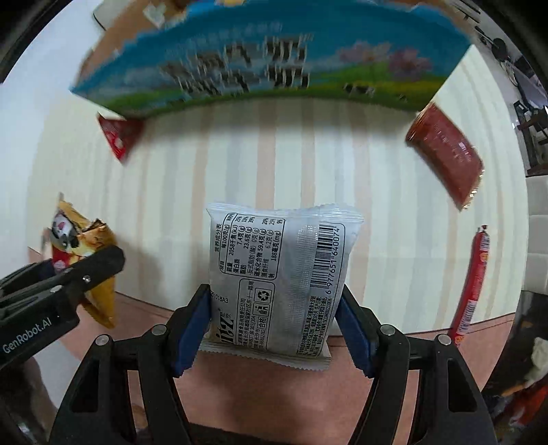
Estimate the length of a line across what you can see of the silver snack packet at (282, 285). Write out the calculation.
Actual span: about 7.4 cm
Edges: (208, 282), (343, 288)
Span in pixels = sqrt((343 - 208)^2 + (288 - 282)^2) = 135 px
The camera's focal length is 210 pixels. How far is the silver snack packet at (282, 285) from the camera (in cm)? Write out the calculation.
Depth = focal length * actual span / span in pixels = 210 * 7.4 / 135 = 11.5 cm
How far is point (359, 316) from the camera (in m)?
0.086
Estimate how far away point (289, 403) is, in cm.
17.7
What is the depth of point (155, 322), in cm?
20.9
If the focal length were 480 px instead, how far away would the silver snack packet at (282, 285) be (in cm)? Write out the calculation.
Depth = focal length * actual span / span in pixels = 480 * 7.4 / 135 = 26.3 cm
